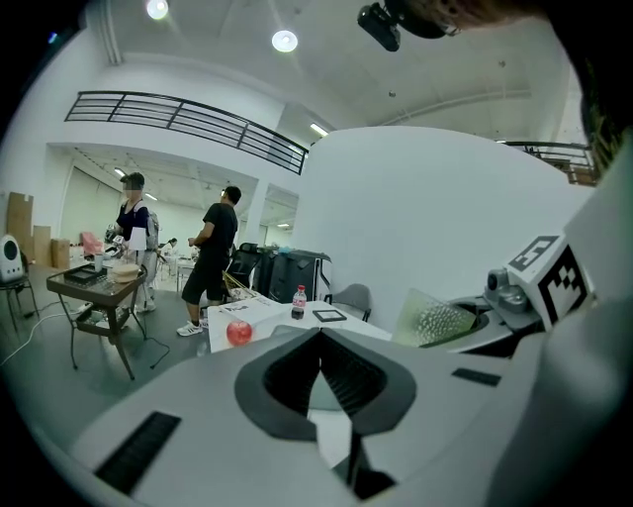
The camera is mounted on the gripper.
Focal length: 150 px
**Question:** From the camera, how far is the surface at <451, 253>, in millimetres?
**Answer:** The camera is 1047mm from the surface at <451, 253>.

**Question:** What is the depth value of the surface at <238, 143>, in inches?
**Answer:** Estimated at 94.9in.

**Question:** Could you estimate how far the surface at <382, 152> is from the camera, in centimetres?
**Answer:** Its depth is about 167.8cm.

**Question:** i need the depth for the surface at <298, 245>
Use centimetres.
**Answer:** The surface at <298, 245> sits about 287.9cm away.

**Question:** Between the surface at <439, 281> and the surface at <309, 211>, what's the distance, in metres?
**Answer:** Approximately 2.343m.

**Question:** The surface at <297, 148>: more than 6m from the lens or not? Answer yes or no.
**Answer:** no

